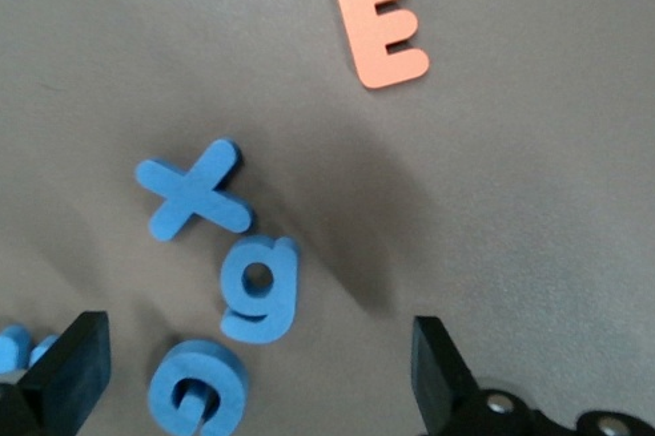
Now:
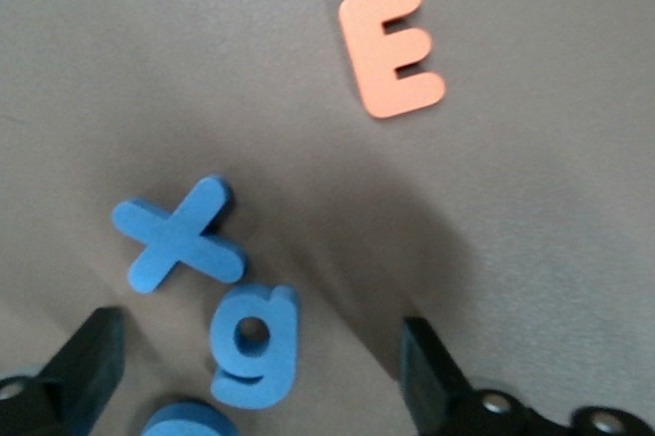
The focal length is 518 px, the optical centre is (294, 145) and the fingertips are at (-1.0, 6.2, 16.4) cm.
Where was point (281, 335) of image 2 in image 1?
[283, 279]
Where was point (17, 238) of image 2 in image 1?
[52, 193]
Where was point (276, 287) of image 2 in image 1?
[279, 238]
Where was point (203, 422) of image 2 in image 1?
[212, 354]
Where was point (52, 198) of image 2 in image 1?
[83, 157]
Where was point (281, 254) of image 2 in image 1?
[284, 209]
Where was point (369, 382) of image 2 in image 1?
[360, 324]
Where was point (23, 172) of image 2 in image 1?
[57, 134]
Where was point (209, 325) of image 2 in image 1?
[220, 269]
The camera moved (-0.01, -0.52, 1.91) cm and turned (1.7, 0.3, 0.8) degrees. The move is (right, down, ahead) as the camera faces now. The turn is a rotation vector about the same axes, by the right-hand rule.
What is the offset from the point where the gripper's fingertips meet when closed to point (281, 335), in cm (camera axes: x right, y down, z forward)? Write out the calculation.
Same point in image 1: (283, 279)
Lens distortion: small
Without the rotation = (283, 279) rotated by (-1.7, -0.3, -0.8) degrees = (282, 296)
Shift in y = 296 - 335 = -39 px
Pixels from centre = 296 - 145 = 151 px
Depth = (focal length * move down - pixels from centre * move ahead) / shift = (518 * (-0.52) - 151 * 1.91) / (-39) = (-269.36 - 288.41) / (-39) = -557.77 / (-39) = 14.3 cm
Right of the camera = (x - centre x) * depth / focal length = (281 - 294) * 14.3 / 518 = -0.4 cm
Down from the camera = (y - centre y) * depth / focal length = (335 - 145) * 14.3 / 518 = 5.2 cm
From the fingertips = (right, down, depth) - fingertips = (-0.4, 5.2, 14.3) - (-1.0, 6.2, 16.4) = (0.6, -1.0, -2.1) cm
Is that point where the fingertips would close? maybe
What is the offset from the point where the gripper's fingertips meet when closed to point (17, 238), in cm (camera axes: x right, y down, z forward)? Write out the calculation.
Same point in image 1: (52, 193)
Lens distortion: small
Without the rotation = (52, 193) rotated by (-1.7, -0.3, -0.8) degrees = (49, 212)
Shift in x = 49 - 17 = 32 px
Pixels from centre = 49 - 294 = -245 px
Depth = (focal length * move right - pixels from centre * move ahead) / shift = (518 * (-0.01) - (-245) * 1.91) / 32 = (-5.18 - (-467.95)) / 32 = 462.77 / 32 = 14.5 cm
Right of the camera = (x - centre x) * depth / focal length = (17 - 294) * 14.5 / 518 = -7.8 cm
Down from the camera = (y - centre y) * depth / focal length = (238 - 145) * 14.5 / 518 = 2.6 cm
From the fingertips = (right, down, depth) - fingertips = (-7.8, 2.6, 14.5) - (-1.0, 6.2, 16.4) = (-6.8, -3.6, -1.9) cm
Is that point where the fingertips would close? no
